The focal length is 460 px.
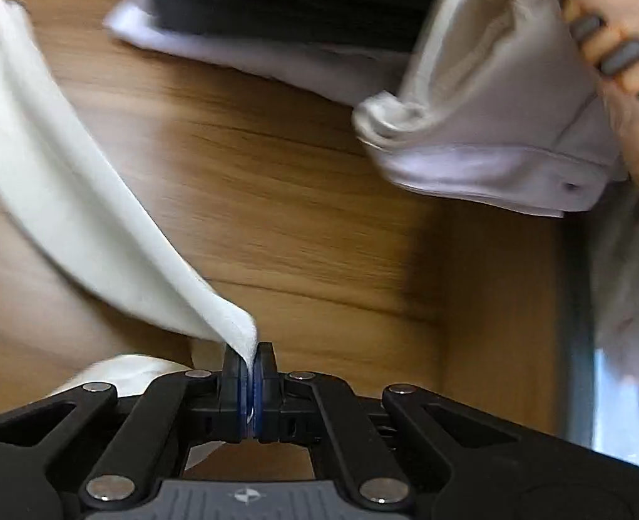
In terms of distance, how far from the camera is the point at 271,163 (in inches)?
13.70

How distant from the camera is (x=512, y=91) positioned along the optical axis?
170 millimetres

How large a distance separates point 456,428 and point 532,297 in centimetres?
17.1

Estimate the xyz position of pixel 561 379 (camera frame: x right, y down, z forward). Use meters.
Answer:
(0.115, 0.056, 0.194)

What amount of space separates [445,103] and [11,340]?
28.5 cm

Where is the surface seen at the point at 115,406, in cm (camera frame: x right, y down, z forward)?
(-4.0, 3.0, 8.4)

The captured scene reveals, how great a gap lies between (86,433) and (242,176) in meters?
0.283

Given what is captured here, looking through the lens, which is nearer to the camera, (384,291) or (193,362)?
(193,362)

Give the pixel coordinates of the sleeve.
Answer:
(87, 195)

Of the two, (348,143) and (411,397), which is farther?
(348,143)

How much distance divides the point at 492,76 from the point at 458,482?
0.517 feet

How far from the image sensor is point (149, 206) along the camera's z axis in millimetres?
309

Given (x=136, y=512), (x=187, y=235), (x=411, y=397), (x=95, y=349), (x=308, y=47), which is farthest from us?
(x=308, y=47)

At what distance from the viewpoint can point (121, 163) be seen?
31.6cm

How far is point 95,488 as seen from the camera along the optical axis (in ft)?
0.176

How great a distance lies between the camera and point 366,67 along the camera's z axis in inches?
14.61

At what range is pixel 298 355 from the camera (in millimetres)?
295

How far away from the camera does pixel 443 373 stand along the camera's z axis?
31.4cm
